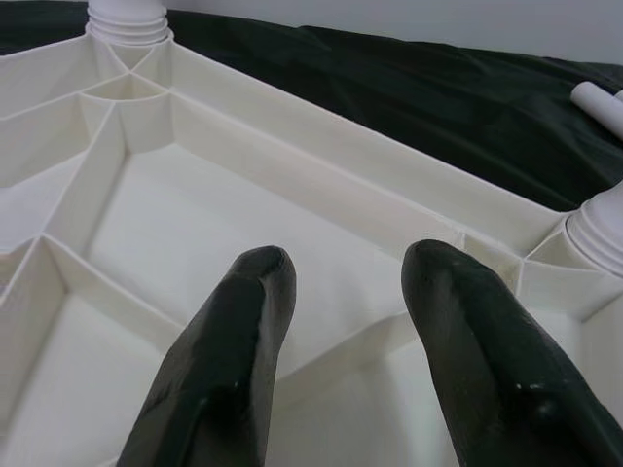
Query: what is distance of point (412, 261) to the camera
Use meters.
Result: 0.097 m
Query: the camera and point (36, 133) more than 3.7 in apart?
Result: Yep
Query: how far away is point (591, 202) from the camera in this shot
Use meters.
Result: 0.187 m
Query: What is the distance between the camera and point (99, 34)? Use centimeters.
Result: 22.8 cm
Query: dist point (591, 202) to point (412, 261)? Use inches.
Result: 5.6 in
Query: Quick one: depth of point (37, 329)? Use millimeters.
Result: 136 mm
